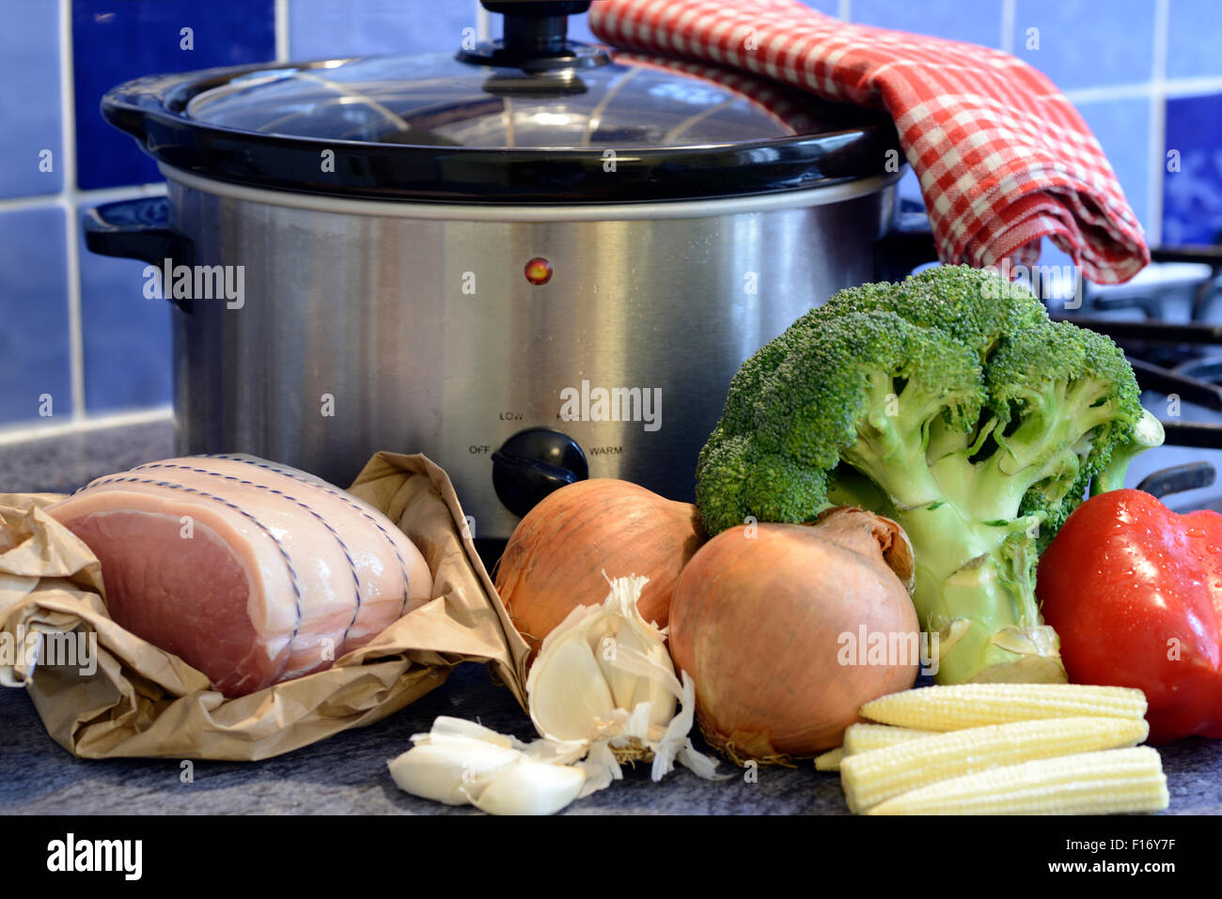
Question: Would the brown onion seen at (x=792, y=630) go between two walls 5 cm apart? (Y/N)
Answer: N

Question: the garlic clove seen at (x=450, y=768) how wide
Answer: 2.0 cm

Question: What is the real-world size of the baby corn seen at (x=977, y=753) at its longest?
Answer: 9.1 cm

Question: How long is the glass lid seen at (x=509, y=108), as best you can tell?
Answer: 24.2 cm

